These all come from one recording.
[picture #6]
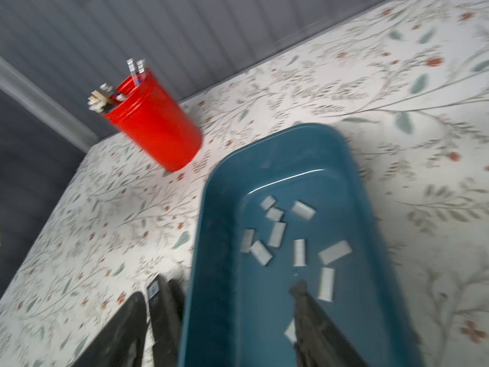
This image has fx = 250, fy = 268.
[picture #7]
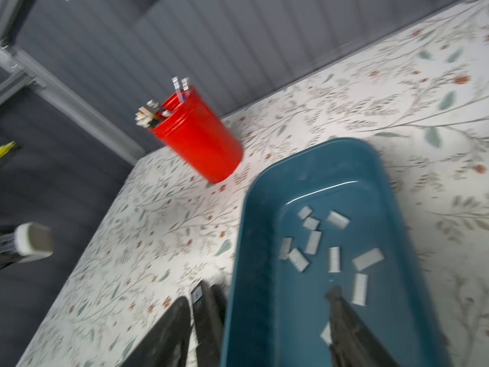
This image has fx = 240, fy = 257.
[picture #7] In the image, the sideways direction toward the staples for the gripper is right.
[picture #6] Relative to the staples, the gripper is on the left.
